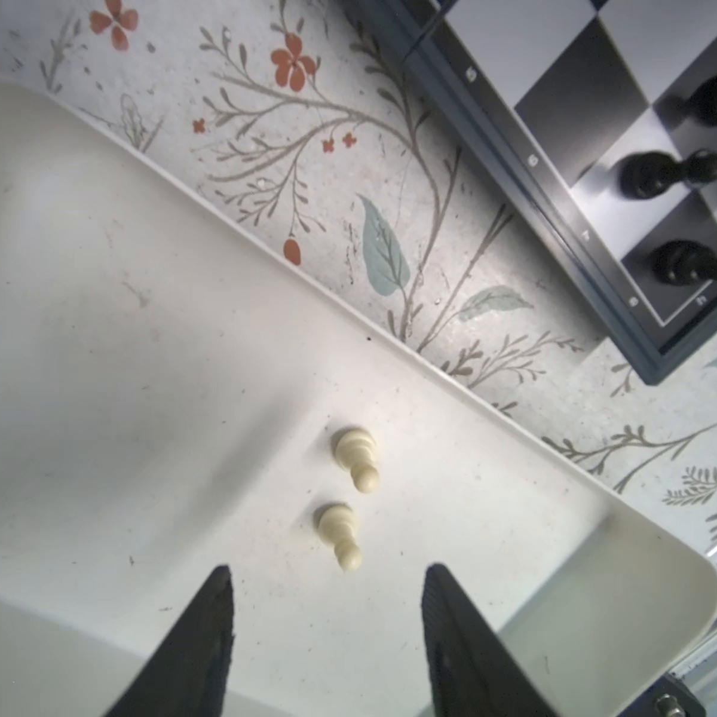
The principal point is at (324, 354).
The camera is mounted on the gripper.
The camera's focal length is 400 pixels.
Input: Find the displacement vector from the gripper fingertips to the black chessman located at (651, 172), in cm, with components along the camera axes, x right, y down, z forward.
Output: (8.8, -9.8, 1.4)
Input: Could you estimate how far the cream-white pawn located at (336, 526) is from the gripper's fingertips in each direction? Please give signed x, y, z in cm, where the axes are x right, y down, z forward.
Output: (0.4, 0.8, 5.8)
